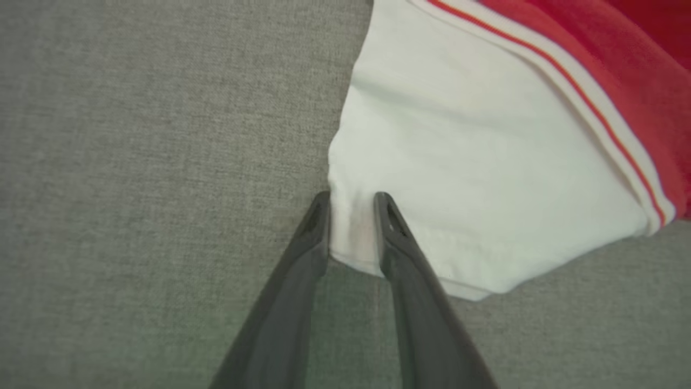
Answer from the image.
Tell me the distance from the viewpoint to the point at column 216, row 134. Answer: 98 millimetres.
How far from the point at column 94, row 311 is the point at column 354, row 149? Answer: 104 millimetres.
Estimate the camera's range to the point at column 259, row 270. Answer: 89 millimetres.
